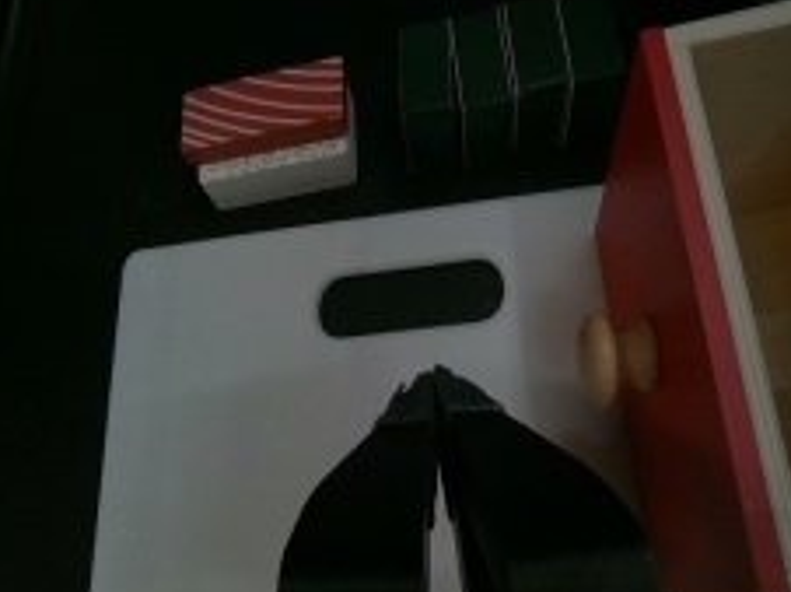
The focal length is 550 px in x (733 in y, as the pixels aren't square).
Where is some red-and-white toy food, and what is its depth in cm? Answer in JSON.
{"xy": [274, 134], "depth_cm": 25.8}
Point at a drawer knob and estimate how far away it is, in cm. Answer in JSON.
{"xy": [614, 348], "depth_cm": 18.3}
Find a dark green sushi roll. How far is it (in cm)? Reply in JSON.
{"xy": [512, 71], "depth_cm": 24.3}
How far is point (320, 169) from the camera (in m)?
0.270
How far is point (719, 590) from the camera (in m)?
0.143
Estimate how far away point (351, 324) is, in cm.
25.6
